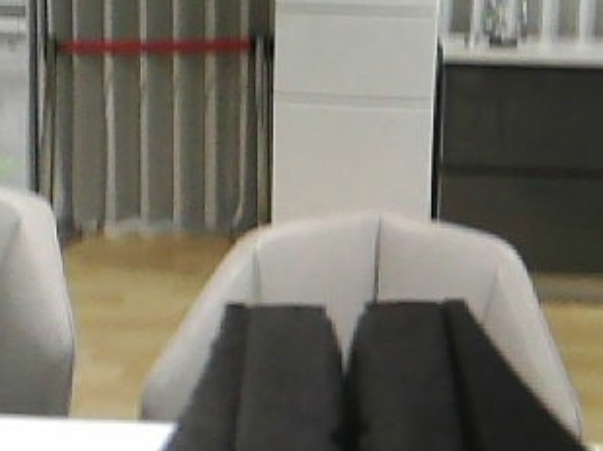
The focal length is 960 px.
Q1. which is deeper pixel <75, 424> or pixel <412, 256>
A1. pixel <412, 256>

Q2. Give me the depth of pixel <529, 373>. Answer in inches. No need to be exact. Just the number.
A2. 40

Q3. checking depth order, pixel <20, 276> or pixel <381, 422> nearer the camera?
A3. pixel <381, 422>

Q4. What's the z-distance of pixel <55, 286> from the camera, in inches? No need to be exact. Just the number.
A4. 49

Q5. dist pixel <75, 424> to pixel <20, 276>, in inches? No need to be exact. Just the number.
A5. 13

